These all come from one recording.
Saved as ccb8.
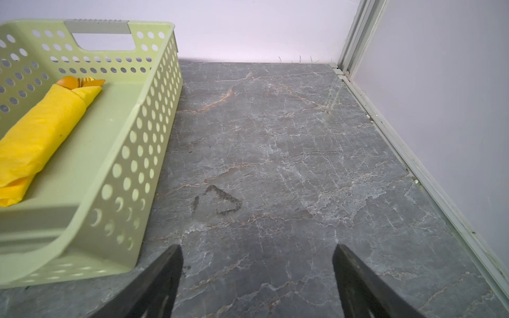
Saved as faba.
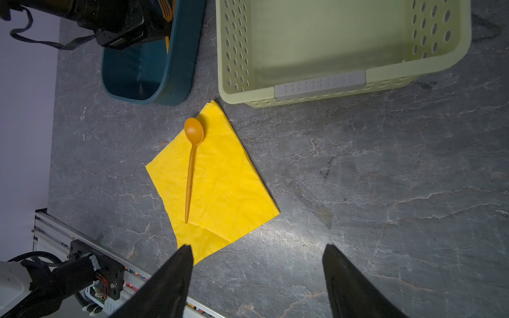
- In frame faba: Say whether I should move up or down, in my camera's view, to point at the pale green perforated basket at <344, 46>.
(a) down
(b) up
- b
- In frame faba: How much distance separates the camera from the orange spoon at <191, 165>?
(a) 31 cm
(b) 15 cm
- a
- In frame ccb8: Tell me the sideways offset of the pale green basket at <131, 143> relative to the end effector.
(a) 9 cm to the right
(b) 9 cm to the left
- b
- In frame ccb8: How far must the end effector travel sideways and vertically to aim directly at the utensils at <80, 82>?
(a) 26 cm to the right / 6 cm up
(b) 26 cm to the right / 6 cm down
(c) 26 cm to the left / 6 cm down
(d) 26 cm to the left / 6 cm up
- d
